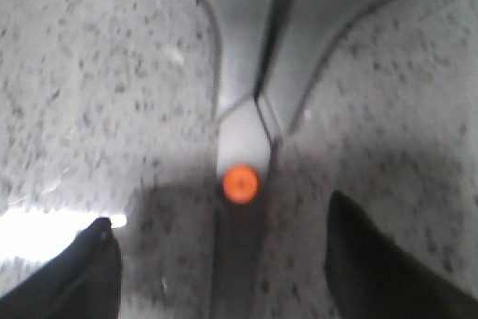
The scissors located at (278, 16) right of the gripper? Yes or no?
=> Yes
